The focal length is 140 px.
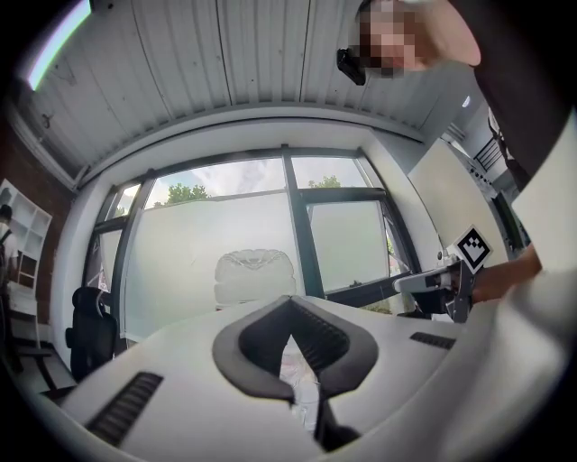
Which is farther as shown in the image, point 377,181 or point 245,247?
point 377,181

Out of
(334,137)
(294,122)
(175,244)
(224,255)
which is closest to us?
(224,255)

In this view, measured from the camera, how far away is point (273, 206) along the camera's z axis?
1.087 meters

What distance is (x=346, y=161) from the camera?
141.7cm

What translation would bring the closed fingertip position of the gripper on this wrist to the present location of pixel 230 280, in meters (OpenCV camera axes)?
(-0.144, 0.069, 0.197)

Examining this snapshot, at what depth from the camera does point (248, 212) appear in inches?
41.65

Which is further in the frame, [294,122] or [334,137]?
[334,137]

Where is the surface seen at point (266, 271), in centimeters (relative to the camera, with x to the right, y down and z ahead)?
(-4.7, 9.8, 31.7)

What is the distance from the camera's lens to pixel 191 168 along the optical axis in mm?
1260

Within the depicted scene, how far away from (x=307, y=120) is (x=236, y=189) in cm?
97.7

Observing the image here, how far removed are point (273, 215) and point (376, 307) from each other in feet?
3.577

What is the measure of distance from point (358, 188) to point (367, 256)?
24.07 inches

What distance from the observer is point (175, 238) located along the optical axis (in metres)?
0.947

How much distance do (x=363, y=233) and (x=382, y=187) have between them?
0.526 metres

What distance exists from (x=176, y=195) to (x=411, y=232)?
2.205 metres

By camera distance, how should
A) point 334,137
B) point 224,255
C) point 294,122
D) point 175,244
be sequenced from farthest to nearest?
point 334,137
point 294,122
point 175,244
point 224,255

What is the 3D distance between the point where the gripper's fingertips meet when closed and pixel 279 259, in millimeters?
249

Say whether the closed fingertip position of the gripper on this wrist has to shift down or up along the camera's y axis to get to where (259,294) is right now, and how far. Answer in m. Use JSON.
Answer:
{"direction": "down", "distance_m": 0.091}

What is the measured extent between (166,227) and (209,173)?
0.684 metres

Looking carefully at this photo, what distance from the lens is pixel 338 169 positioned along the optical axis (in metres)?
1.356

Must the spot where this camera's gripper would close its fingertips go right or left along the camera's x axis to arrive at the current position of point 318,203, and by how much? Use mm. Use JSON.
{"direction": "right", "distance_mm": 263}

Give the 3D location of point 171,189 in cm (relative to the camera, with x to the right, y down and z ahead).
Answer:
(-122.8, -44.5, 117.1)

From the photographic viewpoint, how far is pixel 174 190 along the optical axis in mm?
1159

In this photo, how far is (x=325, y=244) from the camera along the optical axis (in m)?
1.012

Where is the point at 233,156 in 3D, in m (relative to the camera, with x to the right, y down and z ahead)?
(-0.568, -0.792, 1.295)

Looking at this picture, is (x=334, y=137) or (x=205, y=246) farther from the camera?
(x=334, y=137)

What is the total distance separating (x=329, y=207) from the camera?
113.2 centimetres
